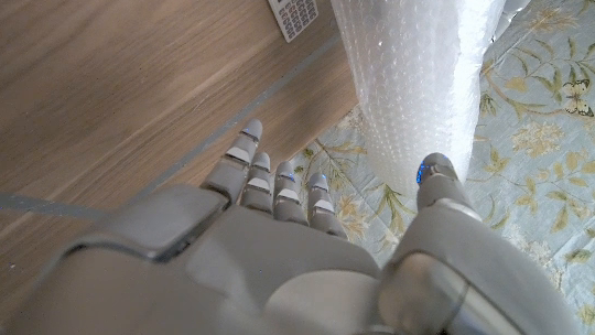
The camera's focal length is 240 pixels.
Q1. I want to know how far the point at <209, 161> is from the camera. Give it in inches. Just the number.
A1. 16.6

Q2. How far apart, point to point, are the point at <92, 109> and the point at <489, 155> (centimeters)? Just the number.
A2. 65.2

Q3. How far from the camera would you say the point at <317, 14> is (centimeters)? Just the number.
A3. 33.0

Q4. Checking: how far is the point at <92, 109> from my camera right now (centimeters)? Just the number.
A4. 25.3

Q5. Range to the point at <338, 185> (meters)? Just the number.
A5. 0.582

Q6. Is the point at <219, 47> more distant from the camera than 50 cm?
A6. Nope.

